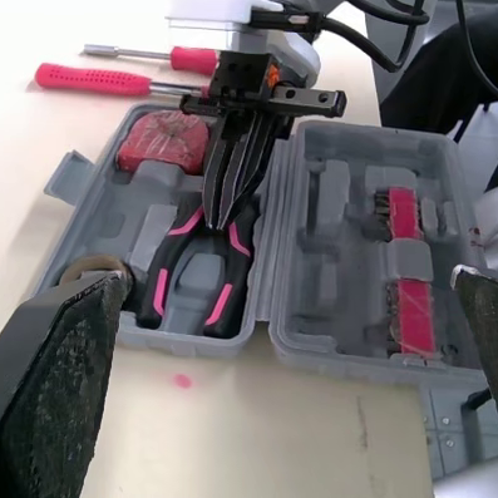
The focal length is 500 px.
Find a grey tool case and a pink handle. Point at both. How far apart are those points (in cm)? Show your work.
Grey tool case: pixel (324, 270), depth ≈ 28.2 cm
Pink handle: pixel (50, 75), depth ≈ 42.3 cm
Difference in the image plane ≈ 26.6 cm
Depth difference = 42.3 - 28.2 = 14.1 cm
Total distance = sqrt(difference in the image plane^2 + depth difference^2) = sqrt(26.6^2 + 14.1^2) = 30.1 cm
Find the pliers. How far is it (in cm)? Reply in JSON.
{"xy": [221, 324], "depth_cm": 25.2}
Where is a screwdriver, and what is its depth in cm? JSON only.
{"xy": [185, 58], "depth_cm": 44.1}
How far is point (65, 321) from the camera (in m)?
0.073
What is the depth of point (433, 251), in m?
0.296
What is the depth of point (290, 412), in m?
0.239
